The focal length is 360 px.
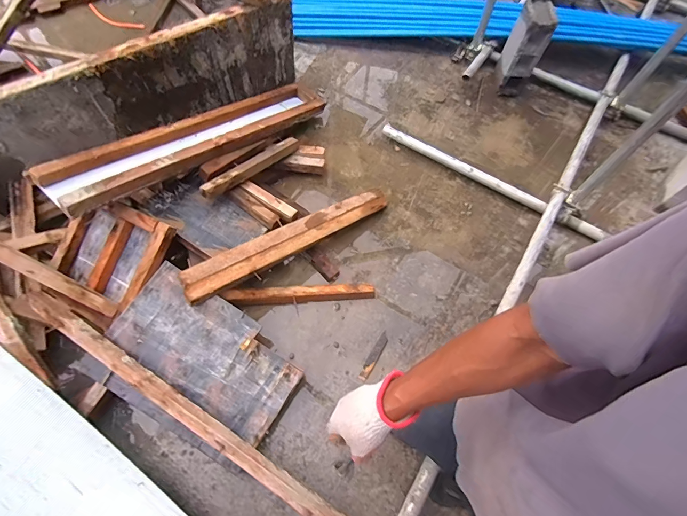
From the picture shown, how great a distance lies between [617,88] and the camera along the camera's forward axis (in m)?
2.02

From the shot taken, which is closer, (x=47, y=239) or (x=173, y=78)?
(x=47, y=239)

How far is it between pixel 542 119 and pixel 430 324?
4.353 feet

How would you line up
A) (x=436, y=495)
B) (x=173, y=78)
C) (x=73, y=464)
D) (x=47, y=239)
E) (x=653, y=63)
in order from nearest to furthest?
(x=73, y=464) < (x=436, y=495) < (x=47, y=239) < (x=173, y=78) < (x=653, y=63)

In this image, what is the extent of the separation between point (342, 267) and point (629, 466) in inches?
49.40

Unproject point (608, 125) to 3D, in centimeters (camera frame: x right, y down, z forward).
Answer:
(136.9, -68.2, 184.8)

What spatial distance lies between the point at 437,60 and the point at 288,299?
64.43 inches

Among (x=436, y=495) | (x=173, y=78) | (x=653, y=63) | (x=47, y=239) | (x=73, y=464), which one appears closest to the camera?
(x=73, y=464)

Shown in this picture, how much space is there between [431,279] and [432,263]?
0.250ft

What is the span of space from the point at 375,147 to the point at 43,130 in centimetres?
133.3

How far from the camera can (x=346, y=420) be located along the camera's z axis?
1.594ft

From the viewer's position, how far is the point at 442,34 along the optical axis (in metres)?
2.04

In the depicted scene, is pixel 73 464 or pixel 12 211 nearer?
pixel 73 464

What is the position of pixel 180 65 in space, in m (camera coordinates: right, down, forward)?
(-0.647, -0.763, 1.419)

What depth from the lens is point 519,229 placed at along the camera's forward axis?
158.7 centimetres

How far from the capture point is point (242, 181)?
1405 millimetres

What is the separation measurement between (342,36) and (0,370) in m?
2.14

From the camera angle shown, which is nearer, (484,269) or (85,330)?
(85,330)

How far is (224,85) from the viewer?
162.2 centimetres

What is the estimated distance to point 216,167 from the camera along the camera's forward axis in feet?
4.54

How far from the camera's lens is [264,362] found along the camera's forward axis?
118.6cm

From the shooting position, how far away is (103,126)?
1.43 m

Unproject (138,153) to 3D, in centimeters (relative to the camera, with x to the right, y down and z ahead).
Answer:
(-72.8, -37.3, 127.3)
